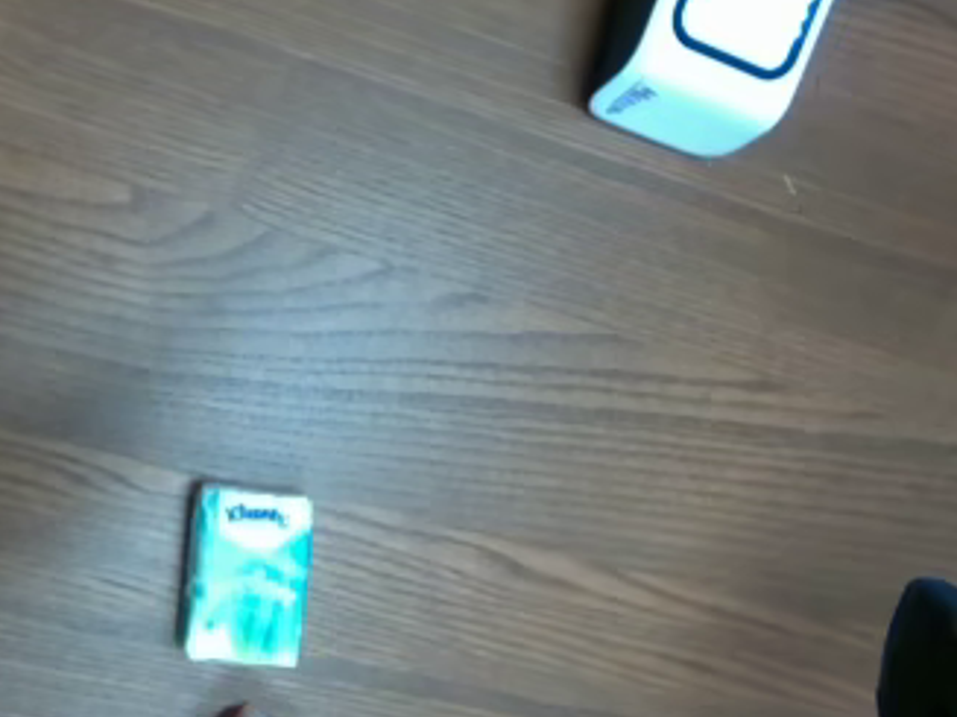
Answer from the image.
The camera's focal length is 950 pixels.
L/R offset from the gripper to the teal packet (millimeters):
left: 40
the teal packet approach depth from fingertips (millimeters):
255
